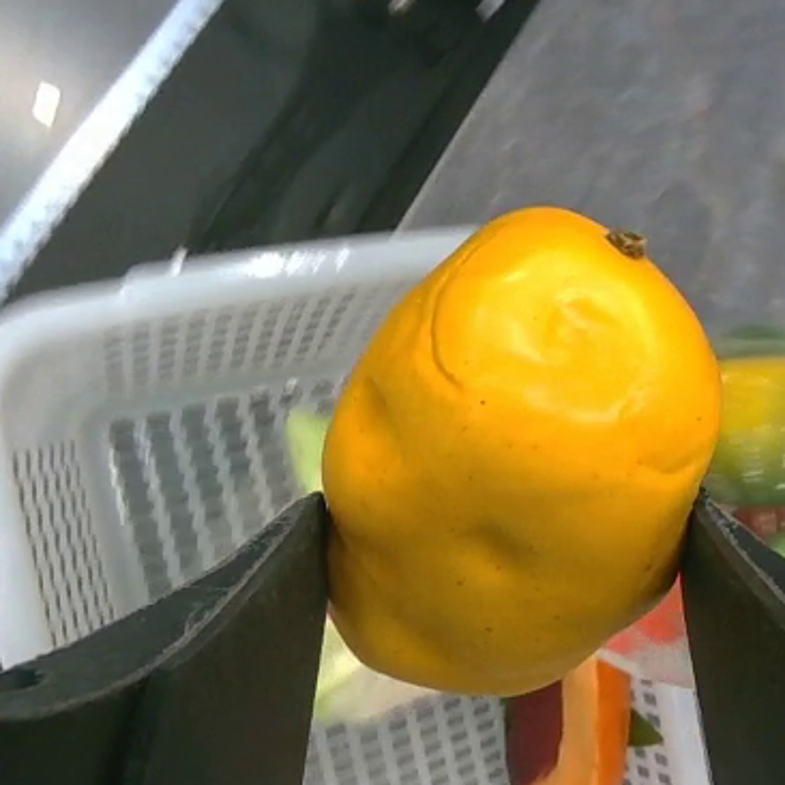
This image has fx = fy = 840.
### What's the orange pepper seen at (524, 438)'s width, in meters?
Looks like 0.060 meters.

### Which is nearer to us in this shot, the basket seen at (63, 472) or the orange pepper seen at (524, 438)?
The orange pepper is closer to the camera.

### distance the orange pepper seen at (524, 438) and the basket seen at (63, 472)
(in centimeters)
Straight line: 29.2 centimeters.

